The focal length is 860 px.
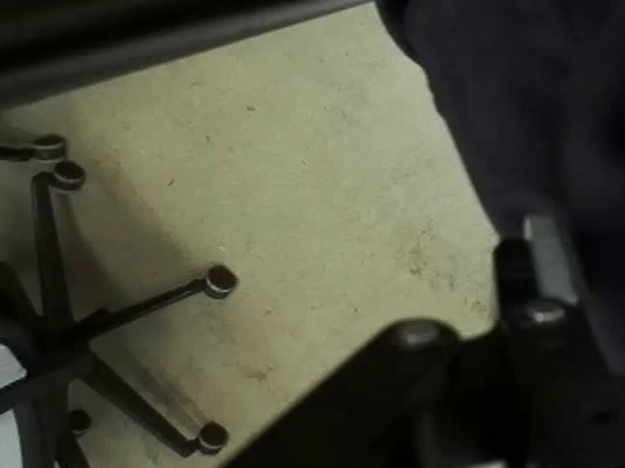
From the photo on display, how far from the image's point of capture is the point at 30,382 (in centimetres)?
186.6

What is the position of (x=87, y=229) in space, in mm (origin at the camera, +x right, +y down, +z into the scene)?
(-533, -16, 2200)

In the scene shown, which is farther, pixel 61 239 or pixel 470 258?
pixel 61 239

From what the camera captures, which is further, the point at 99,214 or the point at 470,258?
the point at 99,214

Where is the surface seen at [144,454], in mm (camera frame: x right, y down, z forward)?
(-443, 596, 2488)

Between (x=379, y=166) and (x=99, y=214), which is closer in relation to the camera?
(x=379, y=166)

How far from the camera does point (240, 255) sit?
6.439ft

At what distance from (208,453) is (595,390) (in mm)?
2214

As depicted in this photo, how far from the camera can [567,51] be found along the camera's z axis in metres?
0.177

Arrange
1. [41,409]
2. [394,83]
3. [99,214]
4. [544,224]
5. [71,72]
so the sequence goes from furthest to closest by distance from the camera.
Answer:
[99,214] → [41,409] → [394,83] → [71,72] → [544,224]

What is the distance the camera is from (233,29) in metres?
0.288

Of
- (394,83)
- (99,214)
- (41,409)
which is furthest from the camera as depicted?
(99,214)

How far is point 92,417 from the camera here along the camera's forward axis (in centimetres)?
254.1

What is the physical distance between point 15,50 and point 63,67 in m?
0.015

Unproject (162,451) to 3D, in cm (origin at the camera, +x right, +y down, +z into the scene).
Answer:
(-38.5, 57.4, 242.7)

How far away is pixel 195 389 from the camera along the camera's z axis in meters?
2.229

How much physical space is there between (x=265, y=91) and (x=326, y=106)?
14.2cm

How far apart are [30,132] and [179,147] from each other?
17.52 inches

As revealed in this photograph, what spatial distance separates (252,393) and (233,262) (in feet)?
1.147

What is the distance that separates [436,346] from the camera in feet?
0.389

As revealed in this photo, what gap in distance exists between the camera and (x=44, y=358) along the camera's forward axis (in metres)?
1.926

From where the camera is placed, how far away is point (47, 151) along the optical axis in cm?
212.7

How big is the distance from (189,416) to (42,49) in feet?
6.966
